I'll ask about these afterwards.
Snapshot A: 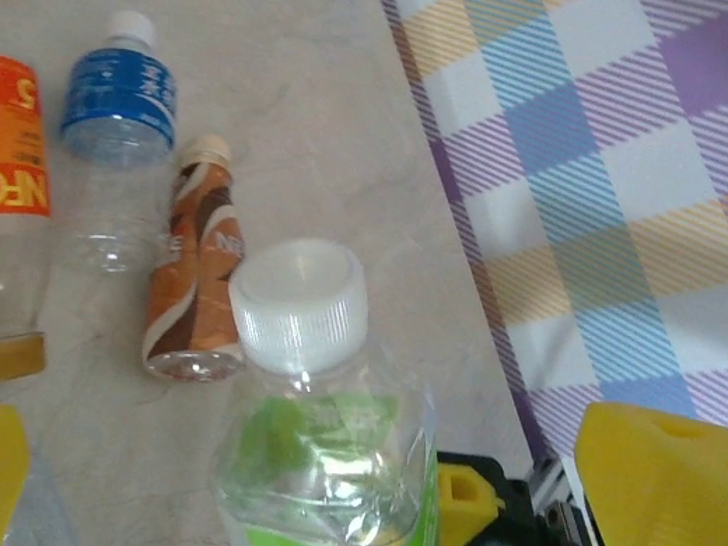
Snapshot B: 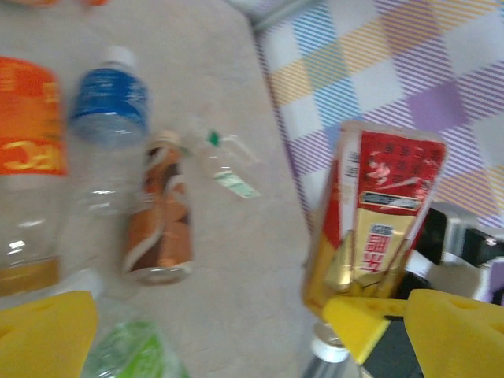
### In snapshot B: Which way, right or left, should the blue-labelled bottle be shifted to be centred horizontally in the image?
Right

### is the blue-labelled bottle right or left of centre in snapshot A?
Left

